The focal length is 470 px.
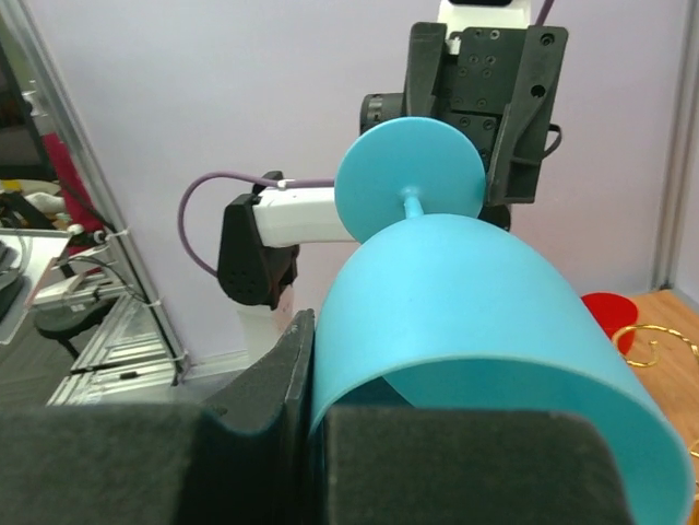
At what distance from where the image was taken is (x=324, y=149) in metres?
0.815

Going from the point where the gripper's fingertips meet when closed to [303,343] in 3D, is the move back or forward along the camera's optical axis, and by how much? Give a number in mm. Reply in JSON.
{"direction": "back", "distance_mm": 38}

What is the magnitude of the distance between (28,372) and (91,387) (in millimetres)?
2040

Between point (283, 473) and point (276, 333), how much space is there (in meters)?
0.507

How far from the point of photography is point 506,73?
282 mm

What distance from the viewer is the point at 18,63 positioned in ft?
2.114

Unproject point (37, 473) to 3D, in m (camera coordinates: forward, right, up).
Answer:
(0.031, -0.021, -0.014)

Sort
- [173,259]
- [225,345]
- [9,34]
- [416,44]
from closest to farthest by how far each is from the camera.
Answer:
[416,44] < [9,34] < [173,259] < [225,345]

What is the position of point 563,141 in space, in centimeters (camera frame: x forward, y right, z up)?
(82.9, 37.6, 21.3)

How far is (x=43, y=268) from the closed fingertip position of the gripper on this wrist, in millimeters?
671

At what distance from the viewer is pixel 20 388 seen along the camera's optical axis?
2470 mm

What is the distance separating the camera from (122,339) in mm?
1146

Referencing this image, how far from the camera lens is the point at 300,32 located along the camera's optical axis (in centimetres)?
72.5

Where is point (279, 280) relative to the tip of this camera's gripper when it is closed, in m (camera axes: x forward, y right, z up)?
(0.372, -0.070, -0.001)

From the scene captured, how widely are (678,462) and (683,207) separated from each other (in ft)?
3.196

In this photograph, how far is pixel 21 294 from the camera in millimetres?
650

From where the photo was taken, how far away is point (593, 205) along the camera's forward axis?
89.1 cm

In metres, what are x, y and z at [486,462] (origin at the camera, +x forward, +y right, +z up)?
(0.032, 0.009, -0.013)

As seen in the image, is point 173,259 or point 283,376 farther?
point 173,259

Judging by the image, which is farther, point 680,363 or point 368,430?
point 680,363

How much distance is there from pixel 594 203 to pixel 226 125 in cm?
68.9

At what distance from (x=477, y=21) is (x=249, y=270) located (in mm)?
318

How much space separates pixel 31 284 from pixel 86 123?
0.956 ft

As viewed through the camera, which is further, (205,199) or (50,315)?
(50,315)

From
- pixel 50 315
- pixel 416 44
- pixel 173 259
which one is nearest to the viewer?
pixel 416 44

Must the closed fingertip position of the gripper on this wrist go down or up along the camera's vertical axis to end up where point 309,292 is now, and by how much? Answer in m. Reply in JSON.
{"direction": "down", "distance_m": 0.042}

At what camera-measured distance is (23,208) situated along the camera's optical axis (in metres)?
1.243
